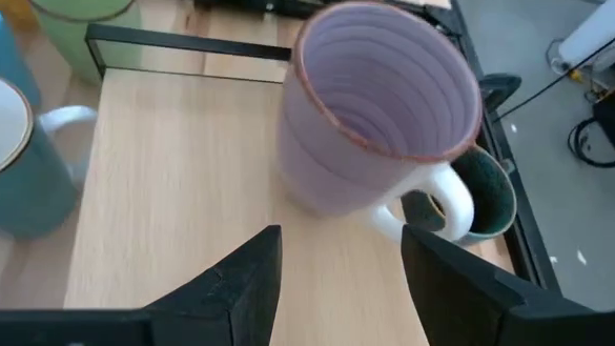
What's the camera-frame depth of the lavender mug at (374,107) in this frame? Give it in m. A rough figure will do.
Its depth is about 0.20m.
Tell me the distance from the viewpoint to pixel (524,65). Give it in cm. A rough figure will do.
The depth is 214cm.
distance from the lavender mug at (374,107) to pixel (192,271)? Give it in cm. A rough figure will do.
roughly 14cm
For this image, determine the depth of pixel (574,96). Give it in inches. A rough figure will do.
The camera is 84in from pixel (574,96).
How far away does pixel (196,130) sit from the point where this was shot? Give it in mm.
The camera is 224mm from pixel (196,130).
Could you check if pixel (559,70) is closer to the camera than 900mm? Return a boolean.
False
